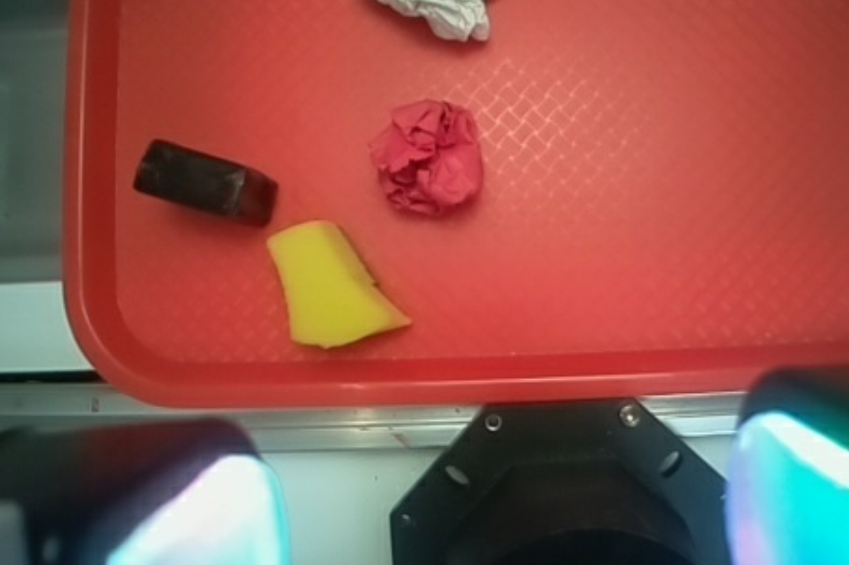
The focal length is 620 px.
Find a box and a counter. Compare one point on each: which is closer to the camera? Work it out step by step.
Box: pixel (206, 179), depth ≈ 24.1 cm
Counter: pixel (320, 448), depth ≈ 27.9 cm
Comparison: 24.1 < 27.9
Answer: box
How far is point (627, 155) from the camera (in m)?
0.287
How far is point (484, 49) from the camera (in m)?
0.290
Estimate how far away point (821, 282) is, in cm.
28.5
